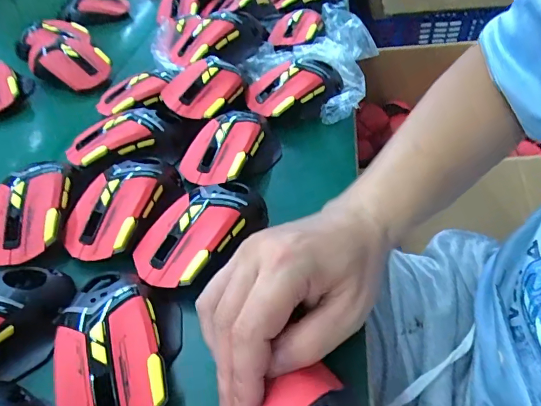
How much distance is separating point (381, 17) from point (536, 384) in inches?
44.27

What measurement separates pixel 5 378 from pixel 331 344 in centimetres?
20.5

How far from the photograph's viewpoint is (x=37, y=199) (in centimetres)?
33.4

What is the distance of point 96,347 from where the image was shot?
24.3cm

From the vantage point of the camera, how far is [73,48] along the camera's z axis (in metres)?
0.55

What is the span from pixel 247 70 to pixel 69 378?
0.37 meters

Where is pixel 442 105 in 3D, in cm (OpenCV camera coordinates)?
(13.9, -7.9, 33.7)

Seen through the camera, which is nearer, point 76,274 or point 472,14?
point 76,274

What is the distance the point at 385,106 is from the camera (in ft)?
2.74

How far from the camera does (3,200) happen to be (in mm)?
336

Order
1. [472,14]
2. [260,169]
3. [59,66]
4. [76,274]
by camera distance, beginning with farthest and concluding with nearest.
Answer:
[472,14] > [59,66] > [260,169] > [76,274]

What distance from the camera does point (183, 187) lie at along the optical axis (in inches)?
15.10

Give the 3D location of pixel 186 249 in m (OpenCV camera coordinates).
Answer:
(-0.061, 0.034, 0.301)

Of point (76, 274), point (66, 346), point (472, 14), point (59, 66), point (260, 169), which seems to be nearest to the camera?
point (66, 346)

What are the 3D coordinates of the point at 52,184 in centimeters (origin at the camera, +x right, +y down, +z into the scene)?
(-18.1, -1.5, 34.6)

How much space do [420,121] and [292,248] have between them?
0.18 meters

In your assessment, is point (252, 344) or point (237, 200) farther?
point (237, 200)

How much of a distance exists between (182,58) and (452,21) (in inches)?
43.29

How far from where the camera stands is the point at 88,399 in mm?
233

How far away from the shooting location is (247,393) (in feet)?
0.69

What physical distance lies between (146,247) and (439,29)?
1.28 metres

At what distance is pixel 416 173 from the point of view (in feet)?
1.03

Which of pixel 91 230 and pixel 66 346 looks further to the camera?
pixel 91 230
